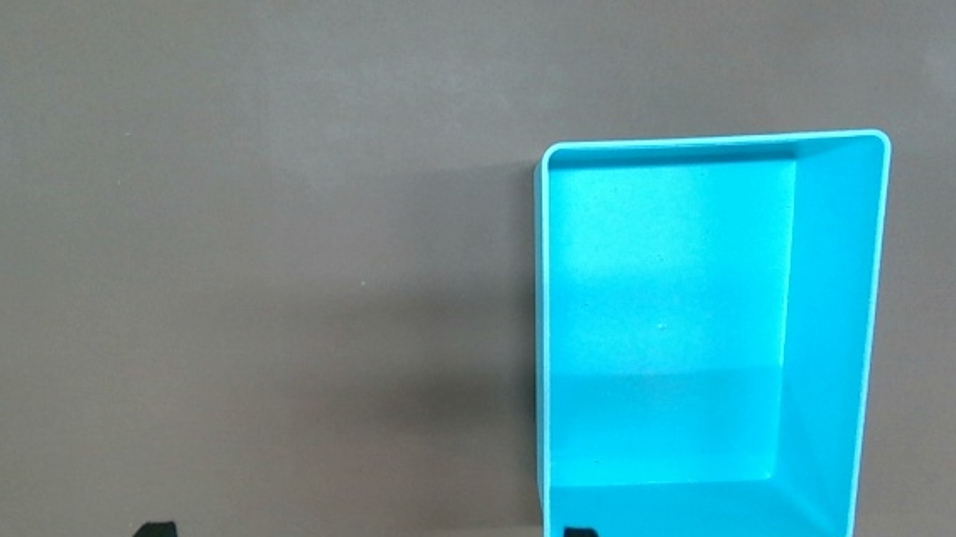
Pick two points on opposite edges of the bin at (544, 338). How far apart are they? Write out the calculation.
Real size ~ 24.7 cm
Edges: (537, 346), (871, 340)
Size in the image = sqrt((871 - 537)**2 + (346 - 340)**2) = 334 px
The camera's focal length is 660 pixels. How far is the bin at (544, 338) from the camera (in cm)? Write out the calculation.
Depth = focal length * real size / size in the image = 660 * 24.7 / 334 = 48.8 cm
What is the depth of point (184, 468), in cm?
61.4
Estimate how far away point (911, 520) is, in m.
0.607
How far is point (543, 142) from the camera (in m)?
0.549
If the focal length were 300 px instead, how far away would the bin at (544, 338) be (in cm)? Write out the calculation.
Depth = focal length * real size / size in the image = 300 * 24.7 / 334 = 22.2 cm
